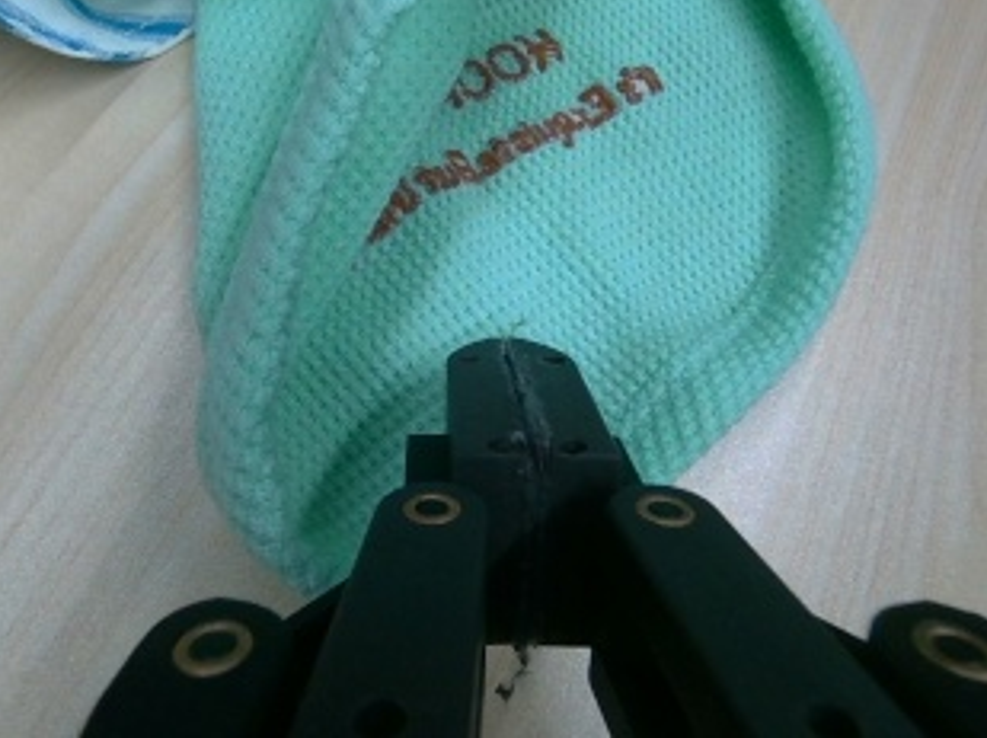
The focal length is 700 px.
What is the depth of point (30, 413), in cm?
10.8
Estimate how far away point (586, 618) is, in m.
0.08
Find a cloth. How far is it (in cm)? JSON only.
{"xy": [519, 177], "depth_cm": 12.9}
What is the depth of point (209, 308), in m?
0.11
